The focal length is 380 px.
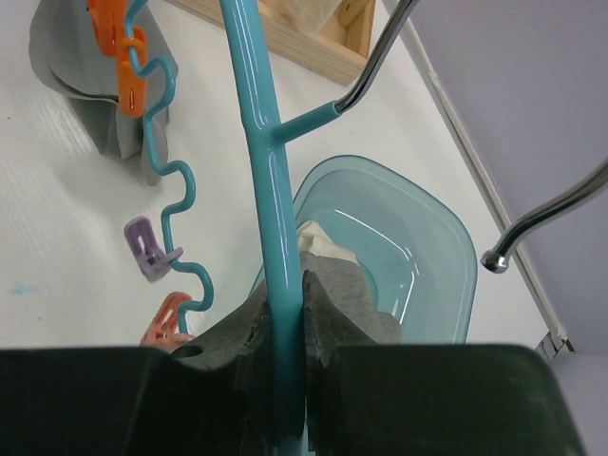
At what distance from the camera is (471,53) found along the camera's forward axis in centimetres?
60.4

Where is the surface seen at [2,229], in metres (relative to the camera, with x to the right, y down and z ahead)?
(-0.274, -0.001, 0.335)

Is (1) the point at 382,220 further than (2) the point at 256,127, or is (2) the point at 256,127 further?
(1) the point at 382,220

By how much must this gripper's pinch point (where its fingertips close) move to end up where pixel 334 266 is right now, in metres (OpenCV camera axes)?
(0.038, 0.021, 0.275)

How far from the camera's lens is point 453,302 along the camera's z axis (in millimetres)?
457

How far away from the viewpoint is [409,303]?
495 millimetres

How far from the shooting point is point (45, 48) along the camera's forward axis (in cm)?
25.8

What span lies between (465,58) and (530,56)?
4.06 inches

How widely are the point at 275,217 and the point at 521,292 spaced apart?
0.659m

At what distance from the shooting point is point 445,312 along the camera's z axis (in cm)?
46.0

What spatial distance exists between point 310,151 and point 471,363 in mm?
480

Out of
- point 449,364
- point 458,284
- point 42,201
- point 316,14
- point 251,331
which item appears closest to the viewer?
point 449,364

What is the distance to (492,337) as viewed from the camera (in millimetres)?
586

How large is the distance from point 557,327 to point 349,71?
57.7 centimetres

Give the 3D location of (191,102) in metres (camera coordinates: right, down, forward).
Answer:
(-0.134, -0.151, 0.438)

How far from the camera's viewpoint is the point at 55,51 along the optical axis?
0.260 meters

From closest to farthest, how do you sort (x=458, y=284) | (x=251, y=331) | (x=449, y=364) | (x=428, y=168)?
(x=449, y=364) → (x=251, y=331) → (x=458, y=284) → (x=428, y=168)

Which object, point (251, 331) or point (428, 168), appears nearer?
point (251, 331)

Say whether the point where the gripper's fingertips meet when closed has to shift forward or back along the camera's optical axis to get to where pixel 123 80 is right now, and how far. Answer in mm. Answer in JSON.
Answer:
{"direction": "forward", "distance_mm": 61}

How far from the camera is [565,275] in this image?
63.4 cm

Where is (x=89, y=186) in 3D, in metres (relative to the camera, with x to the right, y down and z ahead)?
(-0.216, -0.044, 0.373)

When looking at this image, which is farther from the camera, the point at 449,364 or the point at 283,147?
the point at 283,147

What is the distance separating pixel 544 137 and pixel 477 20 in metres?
0.209

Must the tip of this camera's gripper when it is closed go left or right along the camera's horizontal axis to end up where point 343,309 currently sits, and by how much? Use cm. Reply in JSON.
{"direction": "right", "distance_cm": 4.6}

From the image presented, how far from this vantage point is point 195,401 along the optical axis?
42 mm

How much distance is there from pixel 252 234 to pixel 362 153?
209 millimetres

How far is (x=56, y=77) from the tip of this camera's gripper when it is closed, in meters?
0.244
